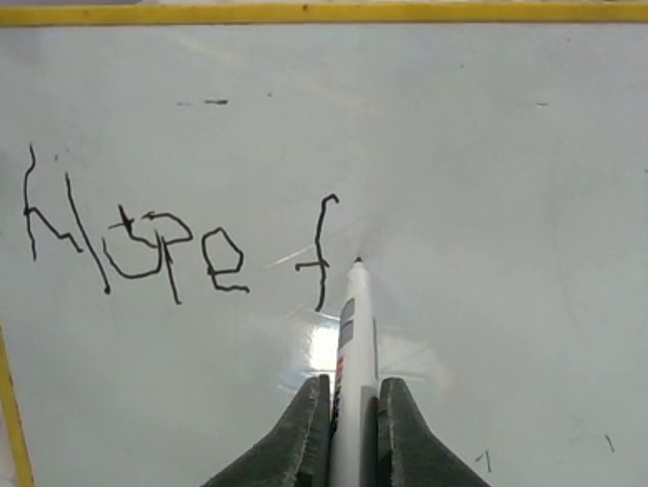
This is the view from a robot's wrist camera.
Is it more than 220 millimetres from the camera to the surface at (398, 469)? (yes/no) No
Please determine how far apart the surface at (137, 427) and the surface at (592, 104) are. In mm, please. A rough figure will do. Write numbers in words. One hundred ninety-eight millimetres
What distance separates the surface at (430, 229) from the camera (mm)? A rough figure will do. Write numbers in words. Two hundred sixteen millimetres
